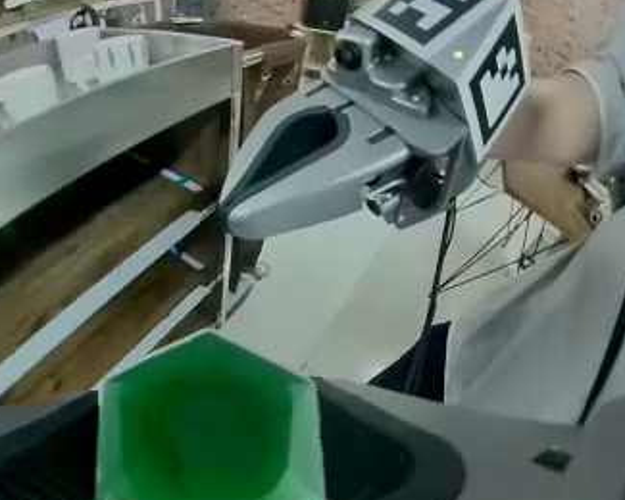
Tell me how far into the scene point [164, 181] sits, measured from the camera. 56.6 cm
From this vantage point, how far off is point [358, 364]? 125.3 cm
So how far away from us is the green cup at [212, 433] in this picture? 9.3 cm
